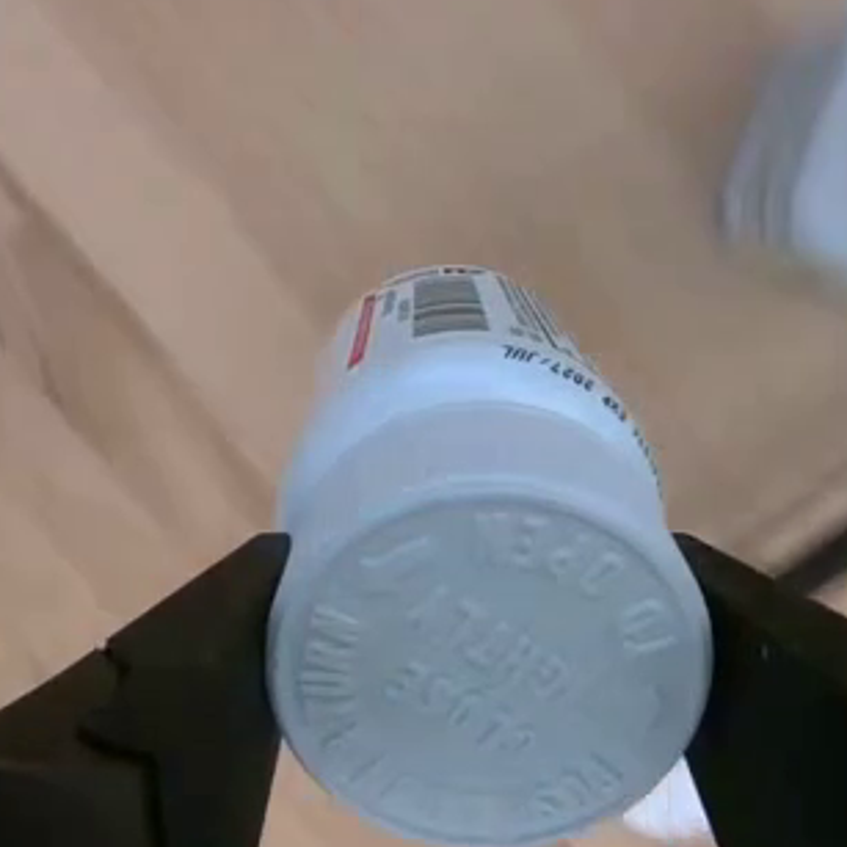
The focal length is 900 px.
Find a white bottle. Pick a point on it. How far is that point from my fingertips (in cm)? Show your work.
Where the fingertips would meet: pixel (479, 567), depth ~ 10.9 cm
White bottle: pixel (492, 619), depth ~ 8.5 cm
Ahead = object depth - fingertip depth = 8.5 - 10.9 = -2.4 cm
Right of the fingertips ~ -0.1 cm
Down from the fingertips ~ 0.1 cm
Total distance = sqrt(ahead**2 + right**2 + down**2) = sqrt((-2.4)**2 + (-0.1)**2 + 0.1**2) = 2.4 cm
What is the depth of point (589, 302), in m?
0.197
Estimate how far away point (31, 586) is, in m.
0.401
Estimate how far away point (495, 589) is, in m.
0.085
